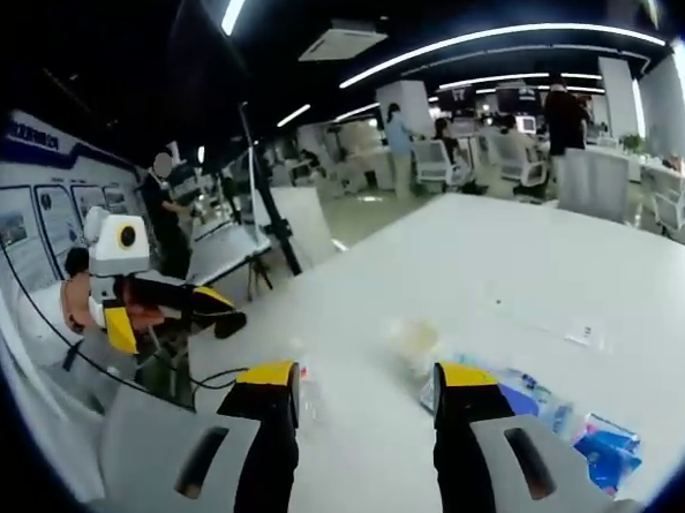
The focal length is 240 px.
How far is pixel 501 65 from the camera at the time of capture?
2790 mm

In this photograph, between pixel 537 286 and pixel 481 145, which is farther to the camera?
pixel 481 145

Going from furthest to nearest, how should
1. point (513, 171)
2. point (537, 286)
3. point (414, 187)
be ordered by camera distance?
1. point (414, 187)
2. point (513, 171)
3. point (537, 286)

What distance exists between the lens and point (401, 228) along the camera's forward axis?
830 mm

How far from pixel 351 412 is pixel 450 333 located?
214mm

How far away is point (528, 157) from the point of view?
1895 millimetres

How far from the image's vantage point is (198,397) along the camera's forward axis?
37.8cm

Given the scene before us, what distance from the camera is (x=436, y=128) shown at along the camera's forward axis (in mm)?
2589

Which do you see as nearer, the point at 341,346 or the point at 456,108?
the point at 341,346

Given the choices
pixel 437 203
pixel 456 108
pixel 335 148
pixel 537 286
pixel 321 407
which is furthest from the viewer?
pixel 335 148

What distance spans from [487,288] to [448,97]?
3423 mm

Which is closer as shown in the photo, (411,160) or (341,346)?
(341,346)

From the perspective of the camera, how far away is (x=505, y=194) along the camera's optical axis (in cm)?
257.4

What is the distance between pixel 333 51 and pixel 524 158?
2725 millimetres

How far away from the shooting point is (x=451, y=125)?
111.13 inches

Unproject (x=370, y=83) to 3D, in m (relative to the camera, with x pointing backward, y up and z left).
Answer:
(-4.147, 3.605, -0.521)

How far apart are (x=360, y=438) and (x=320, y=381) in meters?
0.131

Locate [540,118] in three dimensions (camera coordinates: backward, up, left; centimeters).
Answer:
(-189.9, 172.8, -240.7)

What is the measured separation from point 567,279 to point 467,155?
312.2cm

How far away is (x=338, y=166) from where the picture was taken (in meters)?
4.872

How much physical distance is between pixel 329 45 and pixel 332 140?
2.627 metres

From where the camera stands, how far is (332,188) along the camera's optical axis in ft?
16.116

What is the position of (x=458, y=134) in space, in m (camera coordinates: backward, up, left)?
(-2.749, 1.668, -1.546)
